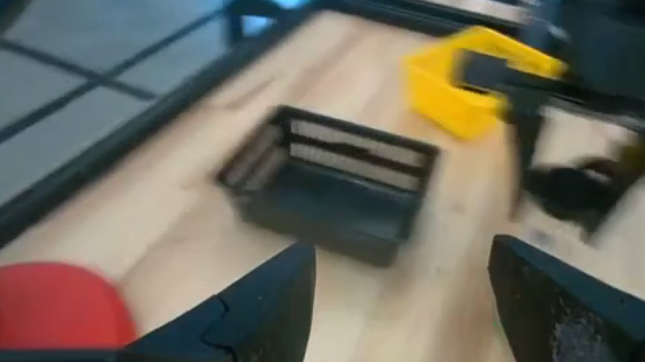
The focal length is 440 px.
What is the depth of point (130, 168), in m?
0.404
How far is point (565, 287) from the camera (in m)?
0.076
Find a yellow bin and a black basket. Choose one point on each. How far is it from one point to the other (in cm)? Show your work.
Yellow bin: at (466, 111), depth ≈ 43.8 cm
Black basket: at (324, 178), depth ≈ 40.9 cm
Difference in the image plane ≈ 15.3 cm
Depth difference = 43.8 − 40.9 = 2.9 cm
Straight-line distance = √(difference in the image plane² + depth difference²) = √(15.3² + 2.9²) = 15.6 cm
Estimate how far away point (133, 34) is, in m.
2.348
